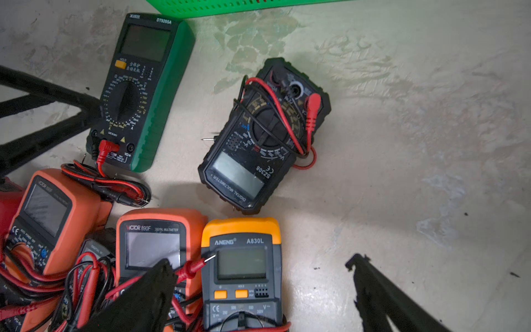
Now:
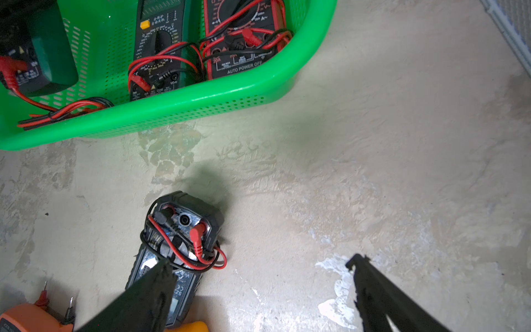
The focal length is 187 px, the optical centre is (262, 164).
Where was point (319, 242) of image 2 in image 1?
[430, 158]
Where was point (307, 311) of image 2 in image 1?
[402, 226]
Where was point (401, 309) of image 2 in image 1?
on the gripper
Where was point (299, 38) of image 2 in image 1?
out of view
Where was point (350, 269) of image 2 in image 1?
[462, 190]
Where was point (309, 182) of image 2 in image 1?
[430, 92]
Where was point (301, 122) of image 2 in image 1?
[432, 24]
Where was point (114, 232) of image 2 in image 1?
[172, 117]
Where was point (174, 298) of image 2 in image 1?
[260, 180]
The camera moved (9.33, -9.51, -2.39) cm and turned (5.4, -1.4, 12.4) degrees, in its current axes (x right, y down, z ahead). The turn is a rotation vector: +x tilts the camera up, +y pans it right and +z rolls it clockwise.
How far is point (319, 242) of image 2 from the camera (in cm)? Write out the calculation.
In image 1: (430, 158)
Lens distortion: small
Corrected for the turn = (430, 158) rotated by (-5.4, 1.4, -12.4) degrees = (434, 139)
Parallax in x = 434 - 319 = 115 px
Pixels from centre = 434 - 262 = 172 px
Depth = (focal length × move right - pixels from centre × move ahead) / parallax = (187 × 9.33 - 172 × (-2.39)) / 115 = (1744.71 - (-411.08)) / 115 = 2155.79 / 115 = 18.7 cm
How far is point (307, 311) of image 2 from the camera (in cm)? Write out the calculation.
In image 1: (402, 226)
Lens distortion: small, but non-square pixels can throw off triangulation
Estimated depth ≈ 18.1 cm
